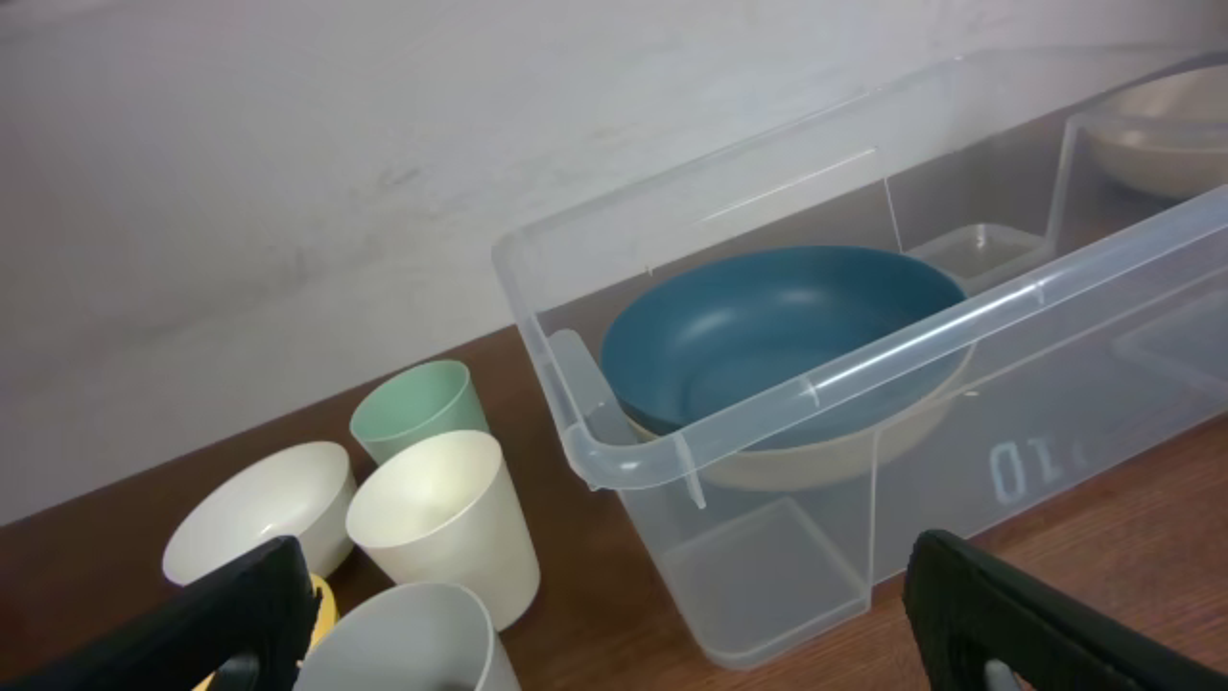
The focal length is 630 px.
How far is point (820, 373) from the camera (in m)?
0.182
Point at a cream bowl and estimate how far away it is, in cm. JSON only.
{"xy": [288, 498], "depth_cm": 44.1}
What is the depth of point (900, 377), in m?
0.202
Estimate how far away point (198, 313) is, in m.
0.558
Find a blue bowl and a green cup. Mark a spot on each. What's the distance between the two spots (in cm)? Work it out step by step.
Blue bowl: pixel (760, 315), depth ~ 42.9 cm
Green cup: pixel (411, 404), depth ~ 40.1 cm
Offset in the image plane ~ 23.8 cm
Depth offset = 42.9 - 40.1 = 2.8 cm
Straight-line distance = sqrt(offset in the image plane**2 + depth offset**2) = sqrt(23.8**2 + 2.8**2) = 24.0 cm
